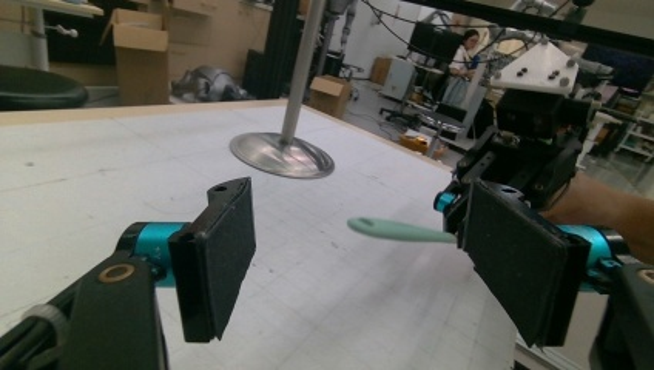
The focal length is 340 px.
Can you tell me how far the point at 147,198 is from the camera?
0.300m

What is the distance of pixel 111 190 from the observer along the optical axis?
298 millimetres

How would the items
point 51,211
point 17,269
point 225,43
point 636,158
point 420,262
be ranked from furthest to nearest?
point 636,158 > point 225,43 > point 420,262 > point 51,211 > point 17,269

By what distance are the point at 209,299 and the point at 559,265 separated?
7.1cm

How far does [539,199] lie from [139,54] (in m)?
2.313

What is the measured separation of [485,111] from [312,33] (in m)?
3.522

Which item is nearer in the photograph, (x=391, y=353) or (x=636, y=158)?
(x=391, y=353)

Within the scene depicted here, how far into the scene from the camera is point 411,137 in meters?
2.965

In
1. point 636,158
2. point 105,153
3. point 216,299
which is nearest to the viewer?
point 216,299

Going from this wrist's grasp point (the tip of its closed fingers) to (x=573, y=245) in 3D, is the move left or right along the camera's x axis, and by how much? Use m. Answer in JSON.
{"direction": "right", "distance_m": 0.038}

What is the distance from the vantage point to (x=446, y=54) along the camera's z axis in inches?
131.00

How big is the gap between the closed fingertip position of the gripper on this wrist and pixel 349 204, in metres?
0.281

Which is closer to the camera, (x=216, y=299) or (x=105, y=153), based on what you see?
(x=216, y=299)

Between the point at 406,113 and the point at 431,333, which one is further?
the point at 406,113

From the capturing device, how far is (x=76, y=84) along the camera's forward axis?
1.092 m

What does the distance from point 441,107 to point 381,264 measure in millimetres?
3213

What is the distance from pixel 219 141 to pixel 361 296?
303mm

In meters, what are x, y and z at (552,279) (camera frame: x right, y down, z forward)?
(0.045, 0.019, 0.067)

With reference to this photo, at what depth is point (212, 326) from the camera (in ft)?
0.233

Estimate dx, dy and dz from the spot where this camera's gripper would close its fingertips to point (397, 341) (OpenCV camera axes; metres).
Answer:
(0.039, 0.100, 0.116)

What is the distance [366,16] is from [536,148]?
4409 millimetres

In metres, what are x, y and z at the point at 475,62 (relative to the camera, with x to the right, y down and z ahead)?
(1.501, -1.237, 3.364)

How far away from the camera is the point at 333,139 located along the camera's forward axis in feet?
1.972

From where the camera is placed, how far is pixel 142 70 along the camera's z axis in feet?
6.713

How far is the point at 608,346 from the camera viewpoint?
0.065 meters

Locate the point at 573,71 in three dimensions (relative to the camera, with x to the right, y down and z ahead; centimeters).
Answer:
(17.2, -7.9, 23.2)

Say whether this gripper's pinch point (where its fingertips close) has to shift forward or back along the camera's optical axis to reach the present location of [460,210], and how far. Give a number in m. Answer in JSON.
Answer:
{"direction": "forward", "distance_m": 0.124}
